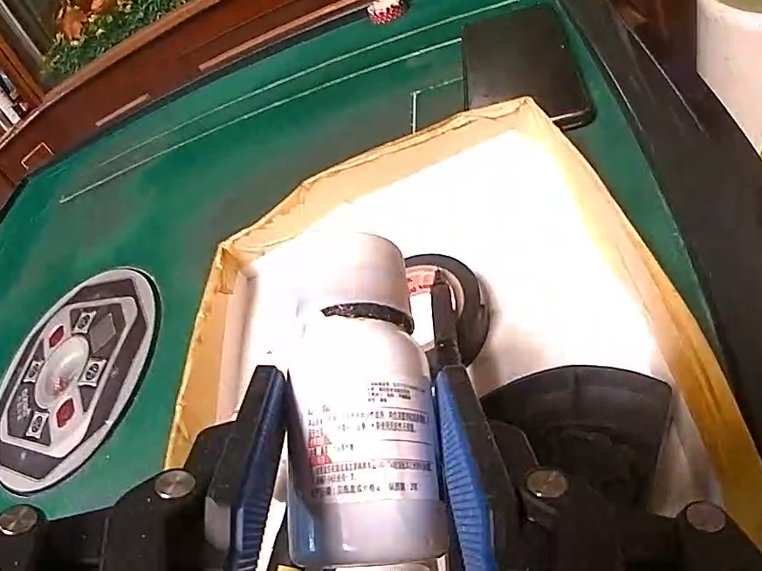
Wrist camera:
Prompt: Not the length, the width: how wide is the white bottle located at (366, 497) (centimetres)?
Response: 2.8 centimetres

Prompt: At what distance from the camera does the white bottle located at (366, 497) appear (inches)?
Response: 3.6 inches

